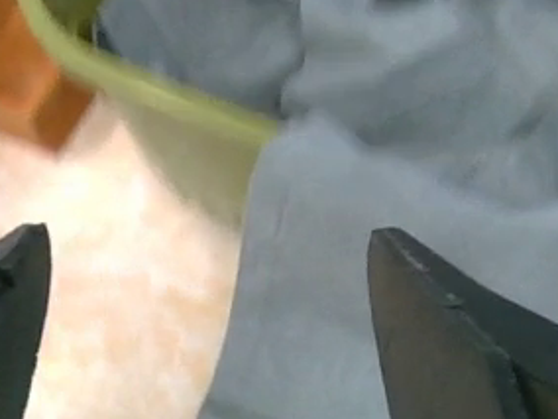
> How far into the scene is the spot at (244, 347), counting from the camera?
38.3 cm
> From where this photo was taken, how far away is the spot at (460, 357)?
10.0 cm
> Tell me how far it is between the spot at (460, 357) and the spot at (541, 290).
12.8 cm
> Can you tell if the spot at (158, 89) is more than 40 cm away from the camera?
nope
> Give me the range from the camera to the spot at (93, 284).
41.5 cm
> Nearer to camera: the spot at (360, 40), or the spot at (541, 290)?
the spot at (541, 290)
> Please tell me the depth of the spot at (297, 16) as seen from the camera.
40.8 cm
